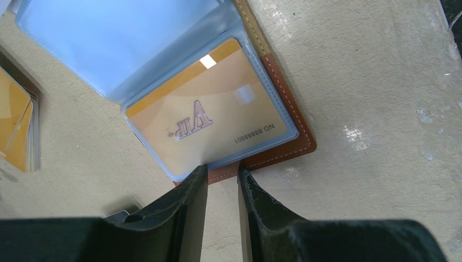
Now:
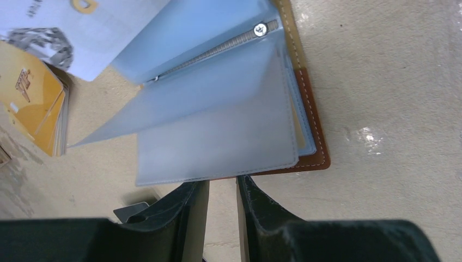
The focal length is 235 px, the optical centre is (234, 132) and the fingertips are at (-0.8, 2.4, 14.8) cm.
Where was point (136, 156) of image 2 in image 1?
[113, 163]
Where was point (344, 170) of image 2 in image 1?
[315, 157]
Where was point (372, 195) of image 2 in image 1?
[345, 180]
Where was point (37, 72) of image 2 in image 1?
[2, 84]
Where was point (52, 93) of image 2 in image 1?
[19, 104]
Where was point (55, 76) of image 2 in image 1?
[21, 86]
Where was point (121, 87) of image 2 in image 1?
[90, 93]
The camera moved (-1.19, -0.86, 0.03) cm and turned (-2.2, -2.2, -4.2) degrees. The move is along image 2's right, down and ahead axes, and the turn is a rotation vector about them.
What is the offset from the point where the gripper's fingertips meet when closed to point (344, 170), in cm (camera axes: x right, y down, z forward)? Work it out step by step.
Same point in image 1: (315, 157)
Lens distortion: small
Without the rotation = (315, 157) rotated by (2.2, 2.2, 4.2) degrees = (323, 154)
Shift in x = 323 - 344 = -21 px
Pixels from centre = 323 - 234 = 89 px
Depth = (focal length * move right - pixels from centre * move ahead) / shift = (235 * (-1.19) - 89 * 0.03) / (-21) = (-279.65 - 2.67) / (-21) = -282.32 / (-21) = 13.4 cm
Right of the camera = (x - centre x) * depth / focal length = (344 - 234) * 13.4 / 235 = 6.3 cm
Down from the camera = (y - centre y) * depth / focal length = (170 - 132) * 13.4 / 235 = 2.2 cm
Offset = (right, down, depth) - fingertips = (6.3, 2.2, 13.4) - (-0.8, 2.4, 14.8) = (7.1, -0.2, -1.4) cm
Between the fingers? no
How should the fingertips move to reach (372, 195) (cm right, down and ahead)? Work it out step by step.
Same point in image 1: (345, 180)
Lens distortion: small
Without the rotation = (345, 180) rotated by (2.2, 2.2, 4.2) degrees = (352, 180)
Shift in x = 352 - 372 = -20 px
Pixels from centre = 352 - 234 = 118 px
Depth = (focal length * move right - pixels from centre * move ahead) / shift = (235 * (-1.19) - 118 * 0.03) / (-20) = (-279.65 - 3.54) / (-20) = -283.19 / (-20) = 14.2 cm
Right of the camera ~ 8.5 cm
Down from the camera ~ 3.8 cm
Offset = (right, down, depth) - fingertips = (8.5, 3.8, 14.2) - (-0.8, 2.4, 14.8) = (9.3, 1.4, -0.6) cm
Between the fingers? no
